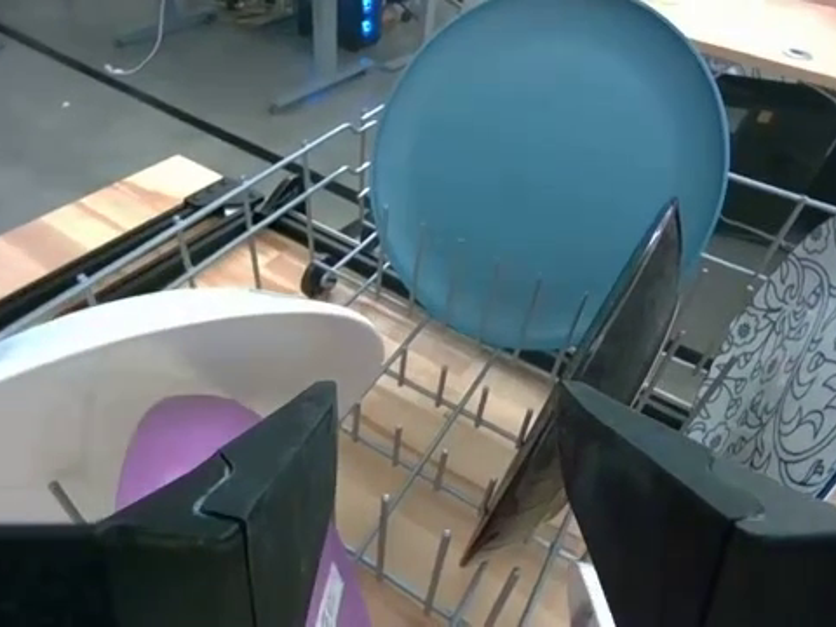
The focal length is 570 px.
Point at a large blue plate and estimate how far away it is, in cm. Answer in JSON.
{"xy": [546, 166], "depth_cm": 42.4}
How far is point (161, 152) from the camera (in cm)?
231.1
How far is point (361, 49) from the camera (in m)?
3.25
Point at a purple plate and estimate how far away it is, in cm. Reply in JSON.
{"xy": [190, 443], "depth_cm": 17.5}
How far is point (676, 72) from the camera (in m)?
0.38
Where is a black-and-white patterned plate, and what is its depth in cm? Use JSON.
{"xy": [809, 349], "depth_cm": 30.1}
